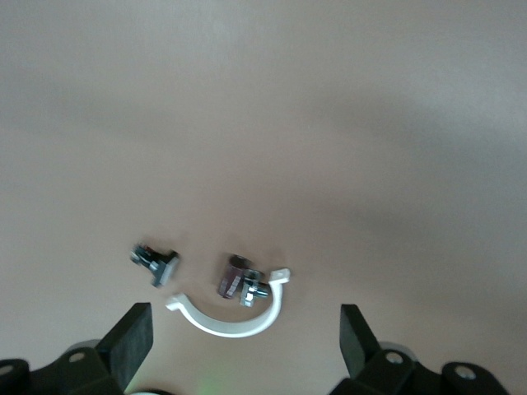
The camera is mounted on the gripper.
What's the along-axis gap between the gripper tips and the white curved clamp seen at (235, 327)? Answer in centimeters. Something like 33.7 cm.
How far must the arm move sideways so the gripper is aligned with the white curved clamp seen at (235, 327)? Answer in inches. Roughly 1.6 in to the left for the white curved clamp seen at (235, 327).
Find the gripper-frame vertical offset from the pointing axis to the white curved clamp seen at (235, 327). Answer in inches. For the arm to point straight at the white curved clamp seen at (235, 327), its up/down shift in the gripper's own frame is 6.8 in down.
